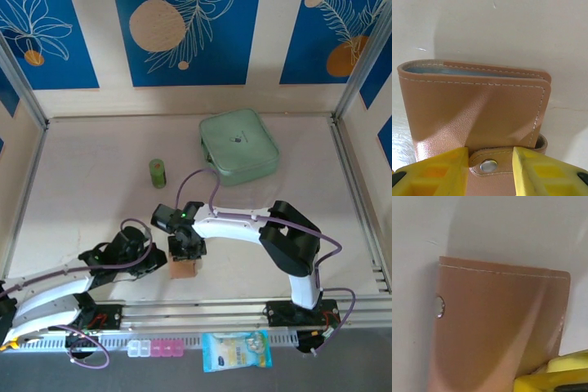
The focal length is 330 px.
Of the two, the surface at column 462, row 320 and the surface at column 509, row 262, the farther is the surface at column 509, row 262.
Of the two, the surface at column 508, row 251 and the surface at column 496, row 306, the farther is the surface at column 508, row 251.
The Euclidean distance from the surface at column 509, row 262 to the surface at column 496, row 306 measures 1.6 inches.
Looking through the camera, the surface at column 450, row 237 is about 4.6 inches away.
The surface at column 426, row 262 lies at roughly 4.3 inches from the camera.
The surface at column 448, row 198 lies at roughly 4.5 inches from the camera.
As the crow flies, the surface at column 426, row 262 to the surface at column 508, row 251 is 1.7 inches.
